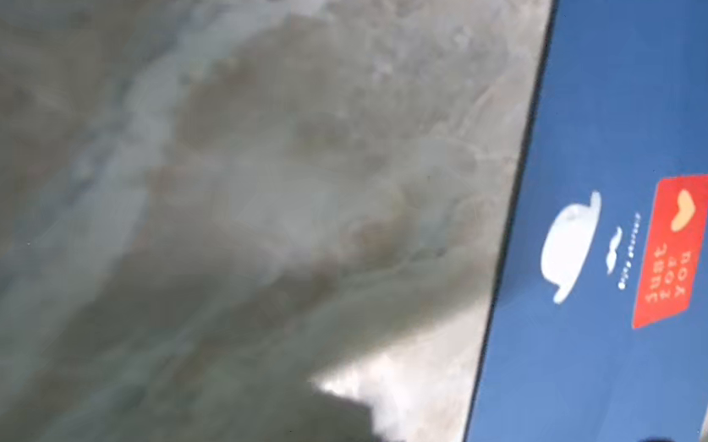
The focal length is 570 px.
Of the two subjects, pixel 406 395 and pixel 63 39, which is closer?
pixel 63 39

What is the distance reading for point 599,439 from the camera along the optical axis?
0.144 meters

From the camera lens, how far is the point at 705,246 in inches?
5.86

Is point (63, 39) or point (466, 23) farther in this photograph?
point (466, 23)

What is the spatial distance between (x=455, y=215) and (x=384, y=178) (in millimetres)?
16

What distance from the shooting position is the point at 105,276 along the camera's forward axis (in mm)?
75

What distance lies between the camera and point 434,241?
97mm

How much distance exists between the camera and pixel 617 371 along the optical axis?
0.140m

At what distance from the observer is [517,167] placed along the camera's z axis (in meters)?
0.101

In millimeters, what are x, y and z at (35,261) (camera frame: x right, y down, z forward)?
(-31, 3, 71)

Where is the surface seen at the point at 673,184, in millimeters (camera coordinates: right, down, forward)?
(81, -8, 131)

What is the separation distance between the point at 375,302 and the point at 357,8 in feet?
0.139

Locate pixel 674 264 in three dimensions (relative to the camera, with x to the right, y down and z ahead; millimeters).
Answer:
(87, 12, 142)

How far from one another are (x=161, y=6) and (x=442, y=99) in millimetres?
40

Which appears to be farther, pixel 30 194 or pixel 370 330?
pixel 370 330

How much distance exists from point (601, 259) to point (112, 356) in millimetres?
94

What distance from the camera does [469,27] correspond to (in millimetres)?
87

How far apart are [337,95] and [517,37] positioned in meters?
0.034

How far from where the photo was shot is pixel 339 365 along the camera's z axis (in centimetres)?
9.5

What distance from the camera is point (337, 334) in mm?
93

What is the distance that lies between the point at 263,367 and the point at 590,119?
2.85 inches
